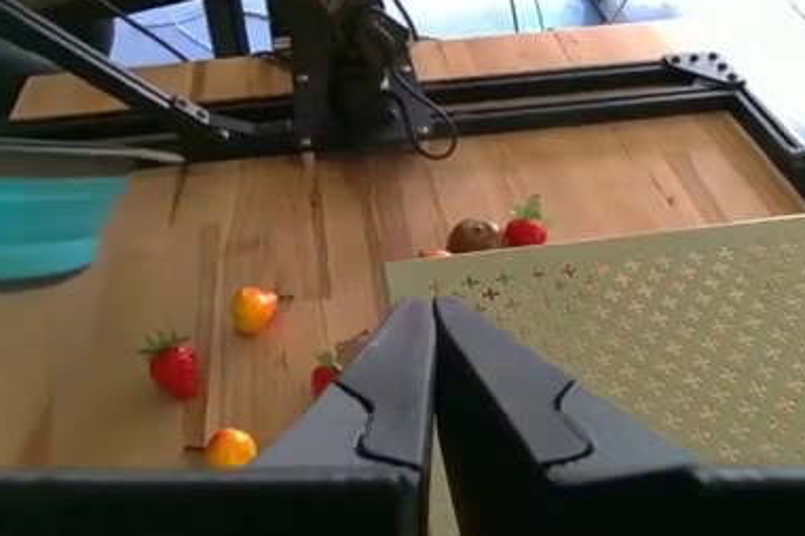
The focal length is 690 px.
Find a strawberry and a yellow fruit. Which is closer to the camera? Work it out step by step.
Strawberry: pixel (172, 353), depth ≈ 44.8 cm
Yellow fruit: pixel (231, 448), depth ≈ 40.0 cm
Depths: 40.0 < 44.8
Closer: yellow fruit
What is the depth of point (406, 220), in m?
0.57
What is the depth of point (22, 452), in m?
0.43
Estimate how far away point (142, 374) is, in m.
0.47
